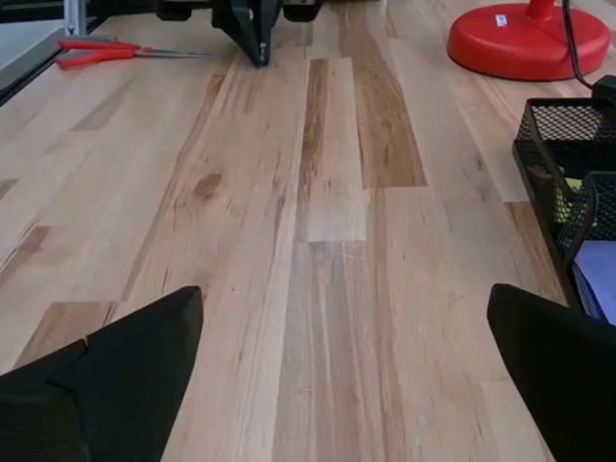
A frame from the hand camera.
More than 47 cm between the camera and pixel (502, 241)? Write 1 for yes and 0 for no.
0
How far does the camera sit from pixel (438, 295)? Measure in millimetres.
212
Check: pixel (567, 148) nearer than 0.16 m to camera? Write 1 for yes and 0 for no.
0
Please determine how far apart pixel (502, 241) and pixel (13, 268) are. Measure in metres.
0.289
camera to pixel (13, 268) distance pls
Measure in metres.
0.251
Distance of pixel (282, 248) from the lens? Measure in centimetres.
24.6
